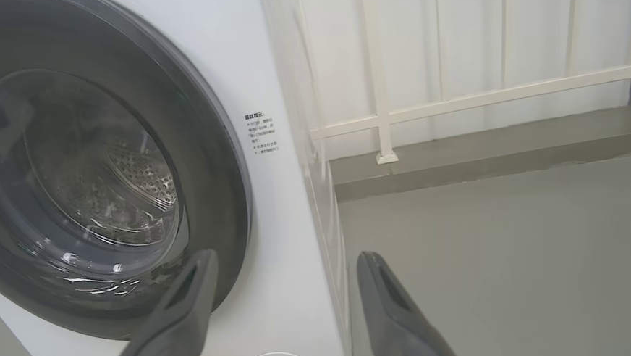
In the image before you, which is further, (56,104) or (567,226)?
(567,226)

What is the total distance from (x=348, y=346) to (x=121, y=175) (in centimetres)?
43.5

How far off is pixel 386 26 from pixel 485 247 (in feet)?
2.30

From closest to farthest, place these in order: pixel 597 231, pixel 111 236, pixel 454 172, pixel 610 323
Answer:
pixel 111 236 < pixel 610 323 < pixel 597 231 < pixel 454 172

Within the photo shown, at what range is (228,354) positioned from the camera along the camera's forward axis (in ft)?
1.77

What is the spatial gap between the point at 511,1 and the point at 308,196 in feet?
3.31

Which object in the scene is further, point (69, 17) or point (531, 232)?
point (531, 232)

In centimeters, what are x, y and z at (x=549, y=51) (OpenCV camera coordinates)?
(68.8, -37.0, 114.5)

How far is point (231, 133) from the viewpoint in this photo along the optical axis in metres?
0.38

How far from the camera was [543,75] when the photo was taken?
46.32 inches

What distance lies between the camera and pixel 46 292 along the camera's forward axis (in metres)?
0.47

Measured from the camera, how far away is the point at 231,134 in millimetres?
372

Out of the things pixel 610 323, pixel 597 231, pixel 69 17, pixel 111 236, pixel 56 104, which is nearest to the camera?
pixel 69 17

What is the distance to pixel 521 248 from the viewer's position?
0.84m

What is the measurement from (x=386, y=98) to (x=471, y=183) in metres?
0.37

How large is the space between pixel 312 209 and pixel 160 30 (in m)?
0.26

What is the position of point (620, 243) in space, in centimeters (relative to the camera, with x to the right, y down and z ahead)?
(63.7, 13.7, 79.2)

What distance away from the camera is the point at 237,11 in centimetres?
34.8

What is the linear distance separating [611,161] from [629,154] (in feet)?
0.21

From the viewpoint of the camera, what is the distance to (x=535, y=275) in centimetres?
75.8

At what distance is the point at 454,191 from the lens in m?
1.14

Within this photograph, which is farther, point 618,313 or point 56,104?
point 618,313

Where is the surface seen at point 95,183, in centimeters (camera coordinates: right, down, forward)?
(-31.5, 0.8, 47.8)
